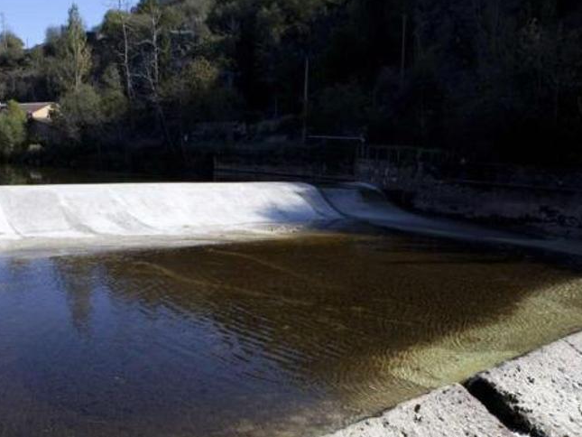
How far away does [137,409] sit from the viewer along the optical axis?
17.9 feet

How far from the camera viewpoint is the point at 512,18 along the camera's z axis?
94.7 feet

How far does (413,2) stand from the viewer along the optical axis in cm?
4031

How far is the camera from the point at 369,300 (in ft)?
31.0

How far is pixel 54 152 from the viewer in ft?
149

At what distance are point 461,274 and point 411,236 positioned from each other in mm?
4610

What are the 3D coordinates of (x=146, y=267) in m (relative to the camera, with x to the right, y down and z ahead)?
(-2.42, 0.82, 11.08)

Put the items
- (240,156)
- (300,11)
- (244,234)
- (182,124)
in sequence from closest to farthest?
1. (244,234)
2. (240,156)
3. (182,124)
4. (300,11)

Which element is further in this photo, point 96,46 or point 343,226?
point 96,46

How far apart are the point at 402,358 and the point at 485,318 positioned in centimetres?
221

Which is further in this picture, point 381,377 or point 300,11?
point 300,11

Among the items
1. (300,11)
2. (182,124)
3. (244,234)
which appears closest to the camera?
(244,234)

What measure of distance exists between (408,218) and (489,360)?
13.1m

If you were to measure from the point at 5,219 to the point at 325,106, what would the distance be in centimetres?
2220

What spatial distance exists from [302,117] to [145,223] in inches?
895

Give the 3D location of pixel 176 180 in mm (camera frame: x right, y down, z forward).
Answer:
(-6038, -2020, 34833)

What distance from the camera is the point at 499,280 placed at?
11116 mm

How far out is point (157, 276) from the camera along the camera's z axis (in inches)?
412

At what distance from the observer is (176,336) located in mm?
7555

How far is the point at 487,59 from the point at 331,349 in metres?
23.4

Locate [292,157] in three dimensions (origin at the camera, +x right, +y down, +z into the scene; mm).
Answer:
(82, -2771, 30096)

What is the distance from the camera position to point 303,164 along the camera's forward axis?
96.7 ft

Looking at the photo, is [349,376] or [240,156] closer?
[349,376]
